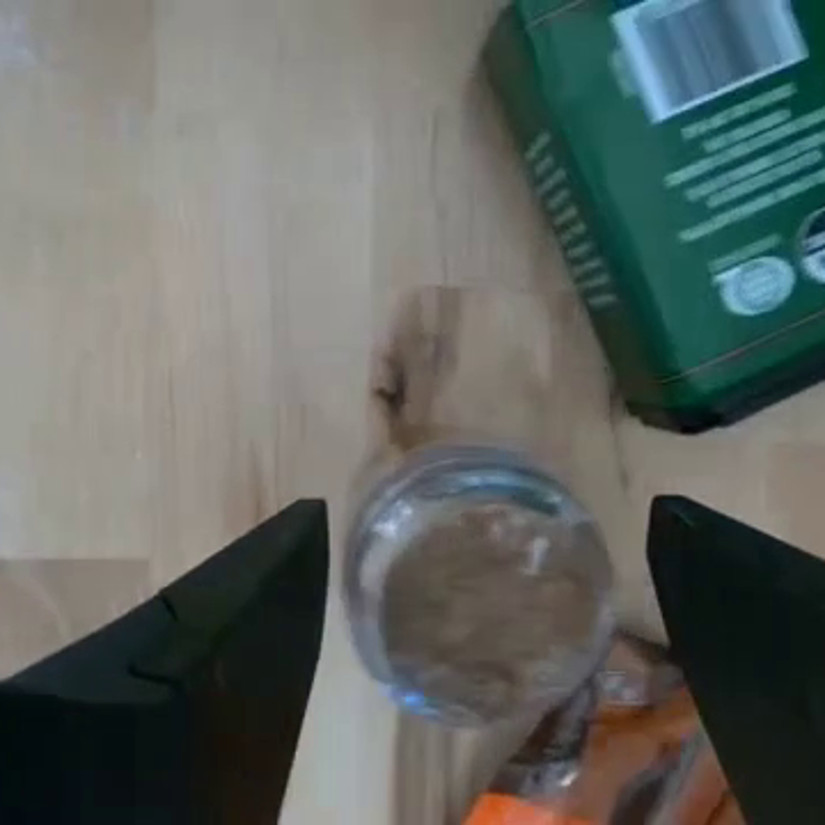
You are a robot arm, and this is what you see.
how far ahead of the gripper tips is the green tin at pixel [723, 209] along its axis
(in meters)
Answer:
0.034 m.
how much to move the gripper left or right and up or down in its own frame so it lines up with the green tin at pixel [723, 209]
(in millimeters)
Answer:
The gripper should go 40 mm right and 43 mm up.
